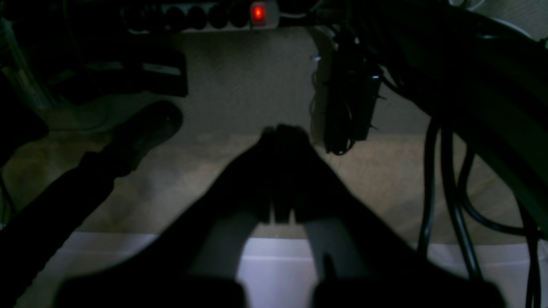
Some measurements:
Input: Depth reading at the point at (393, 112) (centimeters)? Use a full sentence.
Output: The distance from the camera to the point at (393, 112) comes out to 69.9 cm.
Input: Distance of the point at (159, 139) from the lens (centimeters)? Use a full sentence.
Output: The photo places the point at (159, 139) at a depth of 68.6 cm.
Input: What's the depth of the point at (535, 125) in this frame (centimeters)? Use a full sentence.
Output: The depth of the point at (535, 125) is 12.7 cm.
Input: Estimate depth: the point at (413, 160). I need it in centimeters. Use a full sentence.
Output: The point at (413, 160) lies at roughly 81.2 cm from the camera.
